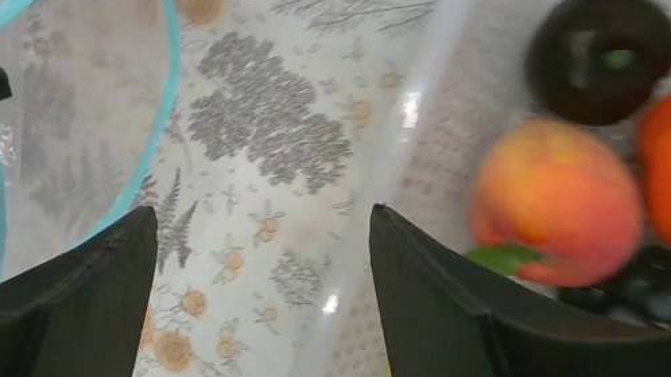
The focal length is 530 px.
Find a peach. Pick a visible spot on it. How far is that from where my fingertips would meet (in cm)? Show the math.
Where the fingertips would meet: at (262, 219), depth ~ 14.9 cm
Peach: at (555, 193), depth ~ 21.6 cm
Forward = object depth - fingertip depth = 21.6 - 14.9 = 6.7 cm
Right of the fingertips ~ 12.0 cm
Down from the fingertips ~ -0.2 cm
Total distance = sqrt(forward**2 + right**2 + down**2) = sqrt(6.7**2 + 12.0**2 + (-0.2)**2) = 13.7 cm
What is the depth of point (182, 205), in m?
0.379
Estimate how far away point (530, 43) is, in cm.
25.5
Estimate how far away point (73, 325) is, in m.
0.087
